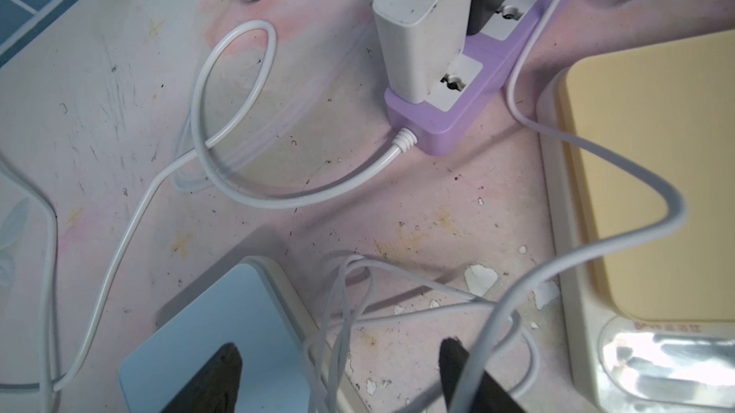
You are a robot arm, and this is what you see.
The gap between the jaw tips and the power strip at (438, 119) is about 12 cm.
For the TCP to aim directly at the white plug at (421, 18), the required in-plane correction is 3 cm to the right and 10 cm up.
Along the gripper's pointing direction, the white plug at (421, 18) lies ahead of the fingertips by 7 cm.
